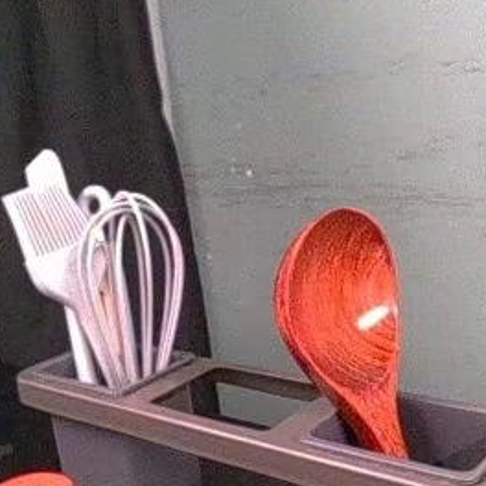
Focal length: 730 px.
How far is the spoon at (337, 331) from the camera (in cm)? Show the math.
Real size ≈ 7.6 cm
Edges: (331, 211), (343, 422)
Size in pixels = √((343 - 331)² + (422 - 211)²) = 211 px
Depth = focal length · real size / size in pixels = 730 · 7.6 / 211 = 26.3 cm
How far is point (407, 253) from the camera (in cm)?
83.2
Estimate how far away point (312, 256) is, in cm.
25.6
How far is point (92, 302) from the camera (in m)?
0.33
